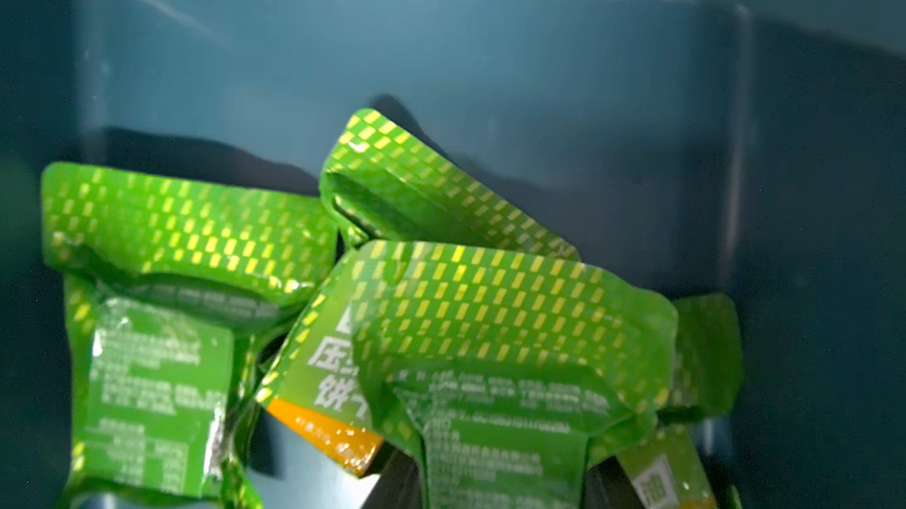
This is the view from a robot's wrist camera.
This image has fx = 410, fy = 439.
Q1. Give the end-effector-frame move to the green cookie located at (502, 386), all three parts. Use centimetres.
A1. Right 0.0 cm; up 3.1 cm; back 0.7 cm.

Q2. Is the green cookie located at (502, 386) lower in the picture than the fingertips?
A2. No.

